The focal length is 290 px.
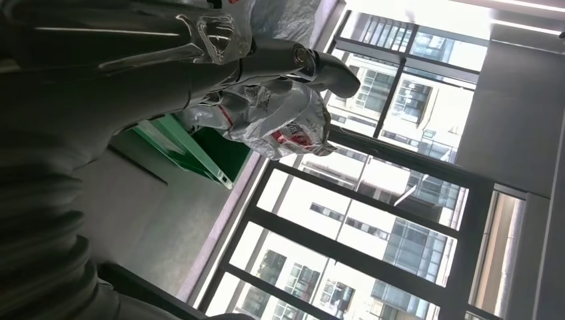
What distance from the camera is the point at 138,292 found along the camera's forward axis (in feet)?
1.327

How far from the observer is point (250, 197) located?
10.224 feet
